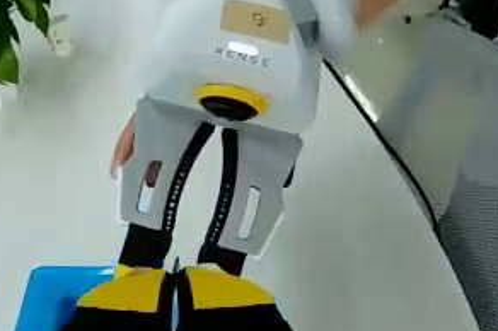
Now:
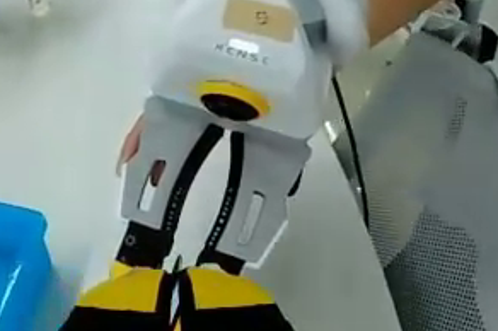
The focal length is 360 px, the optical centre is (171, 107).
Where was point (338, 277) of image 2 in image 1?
[402, 251]
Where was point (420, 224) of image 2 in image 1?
[458, 189]
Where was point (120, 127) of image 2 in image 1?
hidden
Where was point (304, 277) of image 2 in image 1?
[375, 258]
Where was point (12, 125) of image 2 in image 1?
[83, 177]
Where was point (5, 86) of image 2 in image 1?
[60, 138]
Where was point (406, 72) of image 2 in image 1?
[427, 56]
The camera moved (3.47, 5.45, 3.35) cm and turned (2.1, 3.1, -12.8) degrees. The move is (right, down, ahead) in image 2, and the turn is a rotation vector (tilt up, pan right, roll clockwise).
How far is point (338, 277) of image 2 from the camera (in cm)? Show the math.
Match in image 1: (402, 251)
Lens distortion: too large to triangulate
Estimated depth ≈ 23.8 cm
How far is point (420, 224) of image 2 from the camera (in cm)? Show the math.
Match in image 1: (458, 189)
Lens distortion: too large to triangulate
Estimated depth ≈ 26.5 cm
